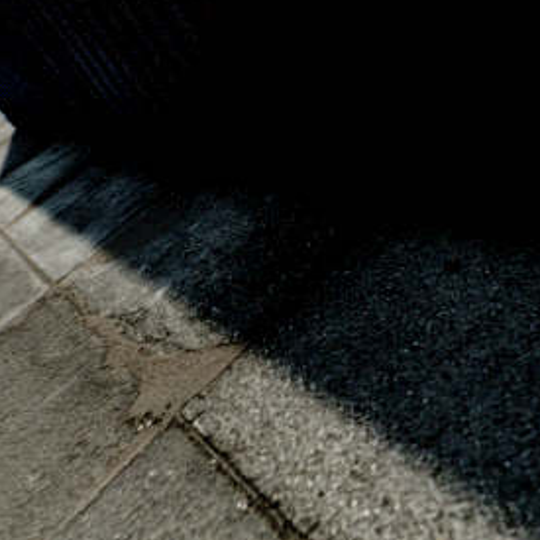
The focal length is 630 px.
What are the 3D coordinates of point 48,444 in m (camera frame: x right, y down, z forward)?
(-0.87, 0.70, 2.67)

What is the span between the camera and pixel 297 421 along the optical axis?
6.57 ft

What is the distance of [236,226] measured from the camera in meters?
3.32

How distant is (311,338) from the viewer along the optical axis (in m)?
2.28

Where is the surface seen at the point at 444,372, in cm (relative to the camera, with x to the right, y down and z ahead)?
(52, 30, 182)

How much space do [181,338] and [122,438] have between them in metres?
0.50

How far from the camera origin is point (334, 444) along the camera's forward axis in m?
1.84

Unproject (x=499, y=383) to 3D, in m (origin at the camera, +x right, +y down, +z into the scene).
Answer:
(0.64, 0.32, 1.68)

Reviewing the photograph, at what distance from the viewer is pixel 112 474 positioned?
2.30 meters

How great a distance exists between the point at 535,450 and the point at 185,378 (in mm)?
1415

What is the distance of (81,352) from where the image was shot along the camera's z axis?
314 cm

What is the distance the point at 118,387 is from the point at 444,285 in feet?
4.70

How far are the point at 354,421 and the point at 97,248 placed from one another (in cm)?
269

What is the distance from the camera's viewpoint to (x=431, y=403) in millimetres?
1762

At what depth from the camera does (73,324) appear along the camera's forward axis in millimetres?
3430

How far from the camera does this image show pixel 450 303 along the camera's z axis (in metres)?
2.03
